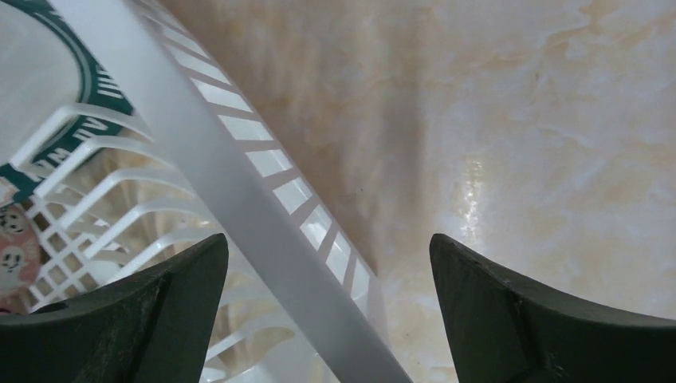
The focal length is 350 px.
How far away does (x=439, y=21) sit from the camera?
0.209m

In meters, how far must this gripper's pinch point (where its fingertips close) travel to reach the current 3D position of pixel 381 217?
0.095

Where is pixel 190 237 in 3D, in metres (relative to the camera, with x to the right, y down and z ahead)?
(-0.108, 0.032, 0.252)

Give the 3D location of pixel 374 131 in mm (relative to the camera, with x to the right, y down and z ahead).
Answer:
(24, -41, 228)

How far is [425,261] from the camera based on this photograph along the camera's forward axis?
0.239 metres

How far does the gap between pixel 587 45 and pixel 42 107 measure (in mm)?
313

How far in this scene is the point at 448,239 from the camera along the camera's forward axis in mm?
134

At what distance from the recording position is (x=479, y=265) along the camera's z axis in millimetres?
105

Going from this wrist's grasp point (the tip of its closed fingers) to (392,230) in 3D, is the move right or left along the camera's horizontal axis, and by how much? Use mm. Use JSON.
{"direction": "right", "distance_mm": 41}

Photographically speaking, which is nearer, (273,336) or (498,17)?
(498,17)

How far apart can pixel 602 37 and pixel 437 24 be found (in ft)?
0.309

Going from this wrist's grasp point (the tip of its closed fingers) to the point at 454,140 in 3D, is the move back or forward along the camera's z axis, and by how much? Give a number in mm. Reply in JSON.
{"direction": "forward", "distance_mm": 72}

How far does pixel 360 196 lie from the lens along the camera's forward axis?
0.780 ft

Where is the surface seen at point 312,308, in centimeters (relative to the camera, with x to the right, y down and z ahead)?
(-0.8, 3.4, 10.1)

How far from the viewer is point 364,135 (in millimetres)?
230

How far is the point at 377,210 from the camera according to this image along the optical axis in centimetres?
23.8

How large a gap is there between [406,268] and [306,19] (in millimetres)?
180

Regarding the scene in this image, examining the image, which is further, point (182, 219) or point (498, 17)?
point (182, 219)

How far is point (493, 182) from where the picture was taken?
0.728 feet

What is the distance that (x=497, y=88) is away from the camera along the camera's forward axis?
21.1 cm

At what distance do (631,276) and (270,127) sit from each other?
10.08 inches

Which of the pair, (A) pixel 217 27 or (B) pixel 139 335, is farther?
(A) pixel 217 27

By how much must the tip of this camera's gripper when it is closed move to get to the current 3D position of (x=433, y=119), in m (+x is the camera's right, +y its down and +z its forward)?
(0.065, -0.068, 0.072)

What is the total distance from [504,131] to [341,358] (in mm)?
176

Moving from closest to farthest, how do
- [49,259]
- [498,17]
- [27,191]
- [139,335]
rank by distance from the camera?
1. [139,335]
2. [498,17]
3. [27,191]
4. [49,259]

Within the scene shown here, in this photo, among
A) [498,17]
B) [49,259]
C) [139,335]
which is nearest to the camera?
[139,335]

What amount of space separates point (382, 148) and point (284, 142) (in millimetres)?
67
